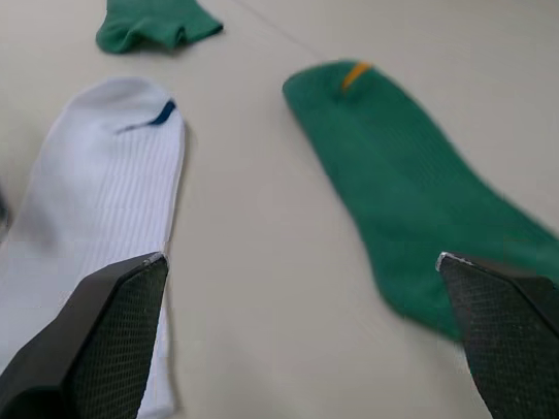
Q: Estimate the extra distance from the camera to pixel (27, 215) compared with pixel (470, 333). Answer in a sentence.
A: Pixel (27, 215) is 12.4 centimetres farther back.
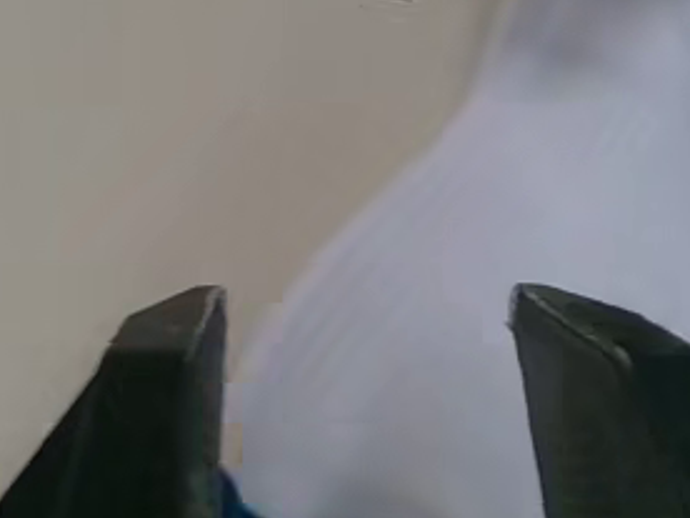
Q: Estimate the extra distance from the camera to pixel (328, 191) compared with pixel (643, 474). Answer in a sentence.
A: Pixel (328, 191) is 10.7 centimetres farther back.
